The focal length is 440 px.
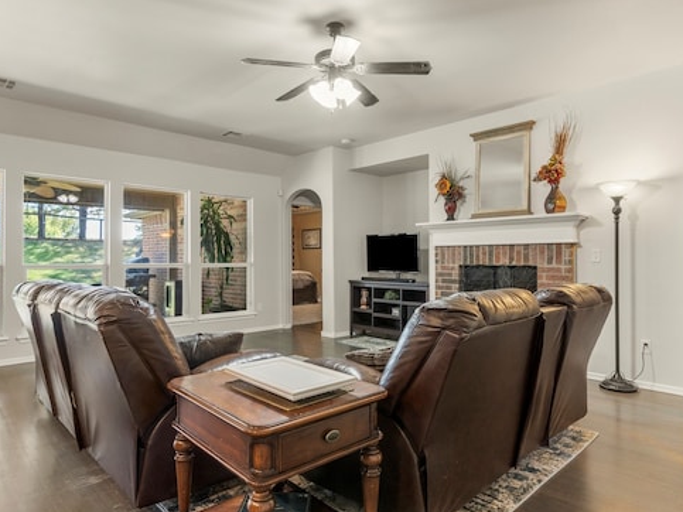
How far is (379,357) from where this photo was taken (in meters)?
2.27

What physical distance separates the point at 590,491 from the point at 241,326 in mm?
5356

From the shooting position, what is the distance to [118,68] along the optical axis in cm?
375

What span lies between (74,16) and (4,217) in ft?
9.33

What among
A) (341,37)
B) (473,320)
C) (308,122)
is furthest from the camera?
(308,122)

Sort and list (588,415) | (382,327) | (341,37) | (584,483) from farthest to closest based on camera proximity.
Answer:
1. (382,327)
2. (588,415)
3. (341,37)
4. (584,483)

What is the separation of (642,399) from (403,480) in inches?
115

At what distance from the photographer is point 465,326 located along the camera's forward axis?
5.12ft

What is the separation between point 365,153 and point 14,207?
4371 millimetres

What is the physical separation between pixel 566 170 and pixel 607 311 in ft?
7.10

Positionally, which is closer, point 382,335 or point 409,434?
point 409,434

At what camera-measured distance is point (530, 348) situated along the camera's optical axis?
6.80 feet

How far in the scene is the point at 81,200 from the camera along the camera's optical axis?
533cm

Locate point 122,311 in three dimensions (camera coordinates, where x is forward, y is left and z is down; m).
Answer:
(1.76, 0.88, 0.22)

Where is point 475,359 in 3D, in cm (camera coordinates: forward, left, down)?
(169, -51, 39)

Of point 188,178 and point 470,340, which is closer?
point 470,340

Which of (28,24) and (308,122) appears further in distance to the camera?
(308,122)

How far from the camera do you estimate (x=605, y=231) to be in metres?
4.21

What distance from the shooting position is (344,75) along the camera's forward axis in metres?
3.24

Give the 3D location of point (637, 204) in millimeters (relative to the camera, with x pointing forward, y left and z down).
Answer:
(4024, -2656, -464)

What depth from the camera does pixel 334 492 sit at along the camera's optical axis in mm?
2113

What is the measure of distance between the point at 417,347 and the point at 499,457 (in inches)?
36.6

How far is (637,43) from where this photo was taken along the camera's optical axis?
3.39 meters
